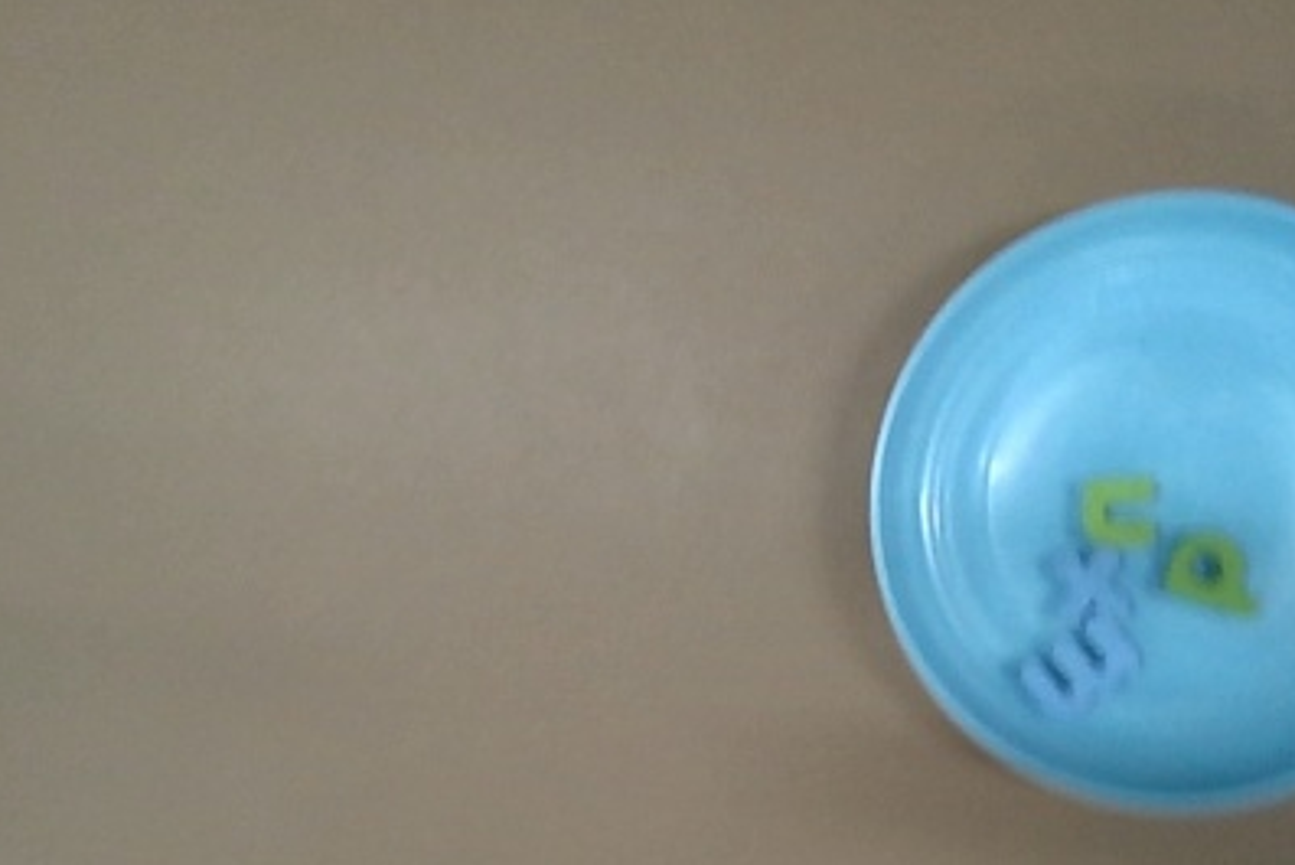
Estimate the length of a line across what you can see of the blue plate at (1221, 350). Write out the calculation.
Real size ~ 20.1 cm
Opposite edges: (1187, 194), (1187, 811)
Size in the image = 811 - 194 = 617 px
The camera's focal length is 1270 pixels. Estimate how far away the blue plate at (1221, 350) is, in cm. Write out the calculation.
Depth = focal length * real size / size in the image = 1270 * 20.1 / 617 = 41.4 cm
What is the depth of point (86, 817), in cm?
49.3
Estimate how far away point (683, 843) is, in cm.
46.5
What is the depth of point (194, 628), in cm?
48.1
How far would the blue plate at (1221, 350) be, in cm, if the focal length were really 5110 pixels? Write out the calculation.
Depth = focal length * real size / size in the image = 5110 * 20.1 / 617 = 166.5 cm
